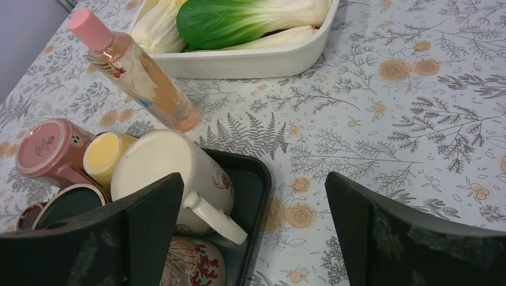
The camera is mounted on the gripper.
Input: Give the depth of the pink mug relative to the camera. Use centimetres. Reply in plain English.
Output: The camera is separated from the pink mug by 31.3 centimetres.
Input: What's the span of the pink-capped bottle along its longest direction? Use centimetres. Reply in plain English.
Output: In the real world, the longest dimension of the pink-capped bottle is about 19.9 centimetres.
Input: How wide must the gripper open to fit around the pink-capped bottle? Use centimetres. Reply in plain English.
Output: The width across the pink-capped bottle works out to 5.4 centimetres.
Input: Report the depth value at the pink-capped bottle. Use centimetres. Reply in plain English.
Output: Looking through the camera, the pink-capped bottle is about 28.5 centimetres away.
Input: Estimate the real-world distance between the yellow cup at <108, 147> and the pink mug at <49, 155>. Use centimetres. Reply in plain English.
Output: The yellow cup at <108, 147> and the pink mug at <49, 155> sit about 7.6 centimetres from each other.
